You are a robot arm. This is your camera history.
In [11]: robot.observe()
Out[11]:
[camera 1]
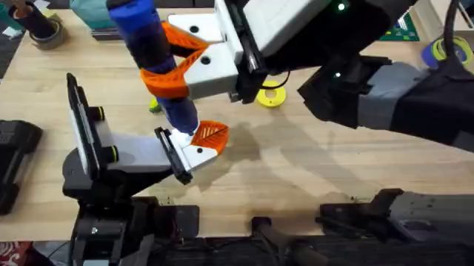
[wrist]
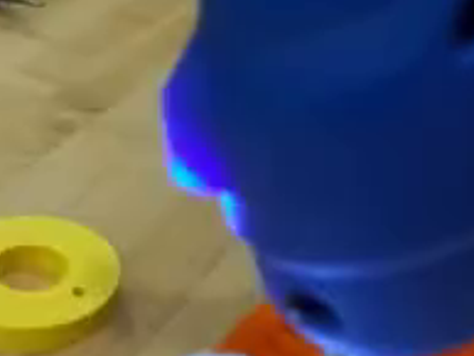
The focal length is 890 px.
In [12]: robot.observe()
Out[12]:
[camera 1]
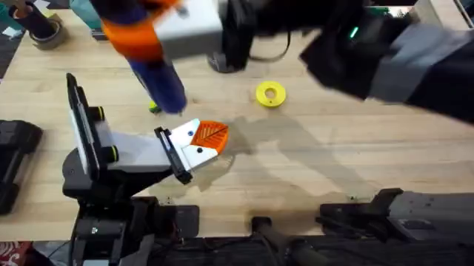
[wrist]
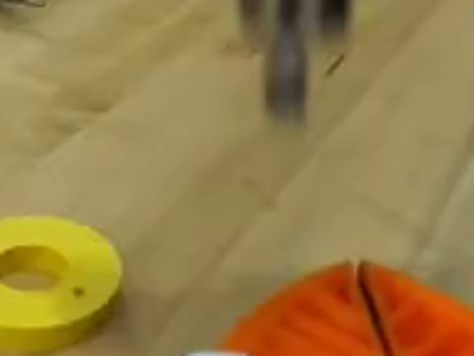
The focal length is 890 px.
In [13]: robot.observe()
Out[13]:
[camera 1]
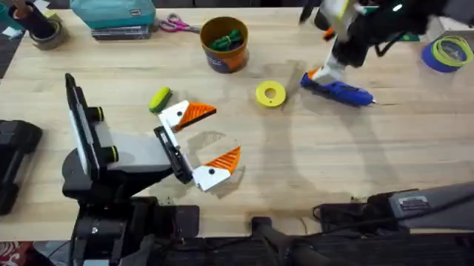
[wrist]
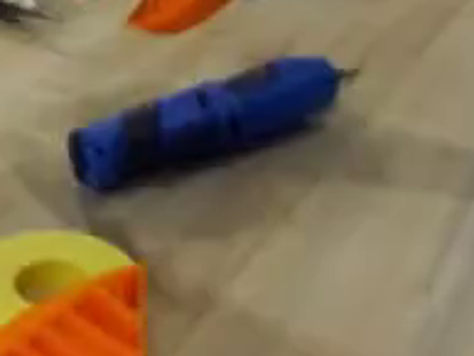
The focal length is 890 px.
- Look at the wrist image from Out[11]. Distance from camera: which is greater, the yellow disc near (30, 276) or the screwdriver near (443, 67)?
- The yellow disc.
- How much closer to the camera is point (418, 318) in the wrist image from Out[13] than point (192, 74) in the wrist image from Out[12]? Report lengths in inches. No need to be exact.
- 8 in.
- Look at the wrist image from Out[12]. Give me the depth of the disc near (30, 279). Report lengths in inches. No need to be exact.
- 17 in.
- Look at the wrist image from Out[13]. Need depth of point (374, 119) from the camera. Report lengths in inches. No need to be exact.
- 25 in.
